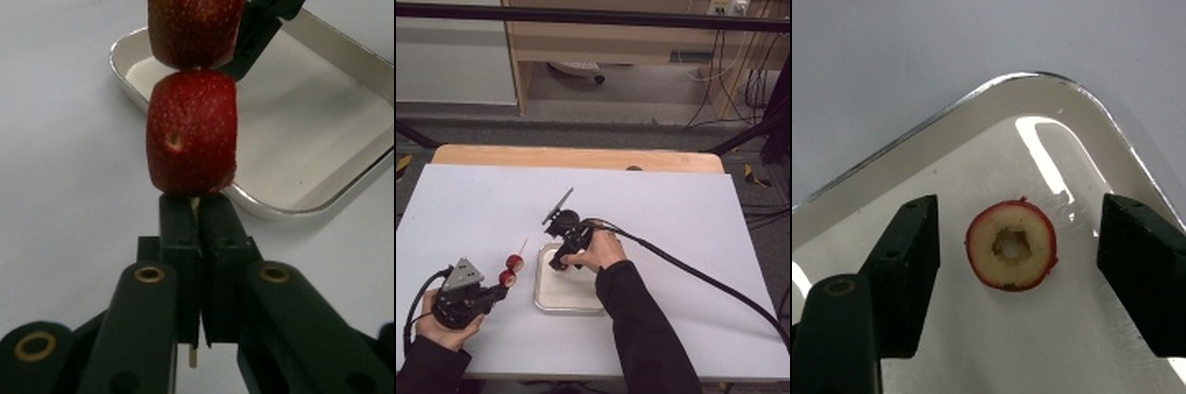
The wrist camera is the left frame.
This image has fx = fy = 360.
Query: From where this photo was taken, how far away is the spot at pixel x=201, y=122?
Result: 8 cm
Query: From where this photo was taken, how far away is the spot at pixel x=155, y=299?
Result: 6 cm
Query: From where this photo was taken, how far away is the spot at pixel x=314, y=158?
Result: 20 cm
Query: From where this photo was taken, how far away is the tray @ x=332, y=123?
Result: 22 cm
